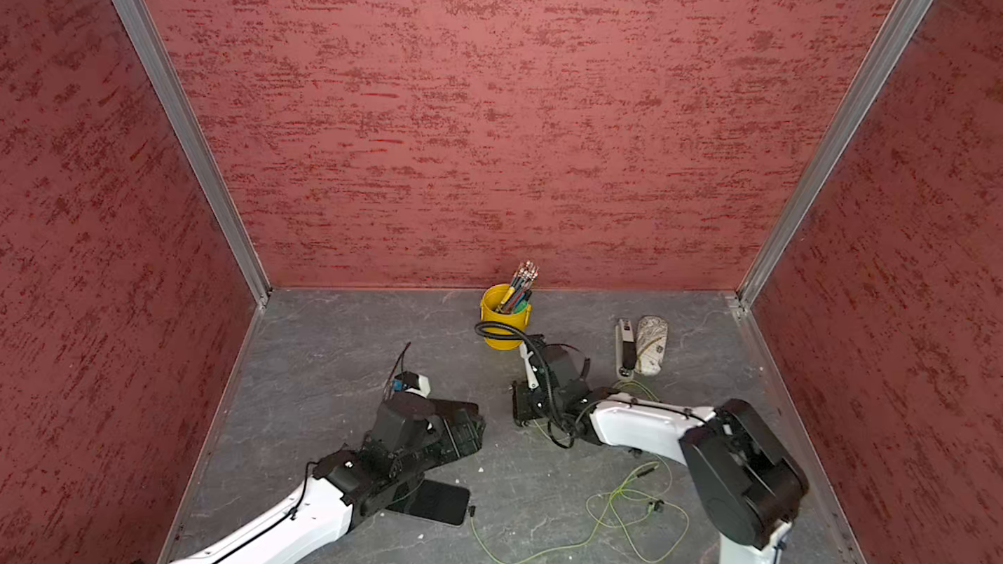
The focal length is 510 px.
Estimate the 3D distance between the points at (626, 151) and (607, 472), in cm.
61.5
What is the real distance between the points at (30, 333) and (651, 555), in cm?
94.9
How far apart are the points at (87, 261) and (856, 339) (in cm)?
125.7
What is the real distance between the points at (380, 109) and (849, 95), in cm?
83.0
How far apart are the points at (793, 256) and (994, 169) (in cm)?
43.4
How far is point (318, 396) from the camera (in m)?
1.054
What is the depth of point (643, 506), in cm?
90.3
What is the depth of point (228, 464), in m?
0.953
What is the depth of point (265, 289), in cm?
125.2
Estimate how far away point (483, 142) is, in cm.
95.9
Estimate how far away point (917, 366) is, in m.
0.789
